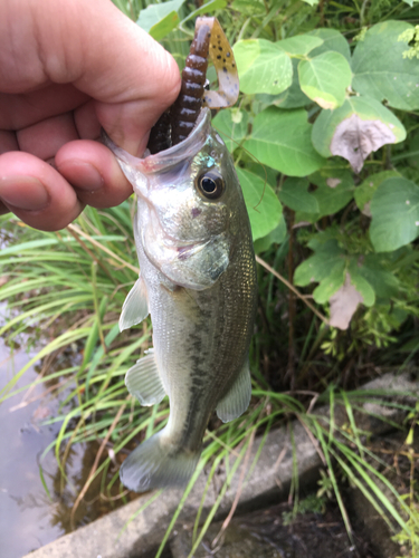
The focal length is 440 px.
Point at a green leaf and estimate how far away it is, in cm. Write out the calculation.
Pixel: (355, 130)
Opposite edges: (312, 138), (400, 122)
Span in the image = sqrt((400 - 312)^2 + (138 - 122)^2) = 89 px
Actual span ≈ 7.0 cm
Depth = focal length * actual span / span in the image = 440 * 7.0 / 89 = 34.6 cm
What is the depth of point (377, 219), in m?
0.377
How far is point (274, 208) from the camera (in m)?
0.361
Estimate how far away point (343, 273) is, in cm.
44.0
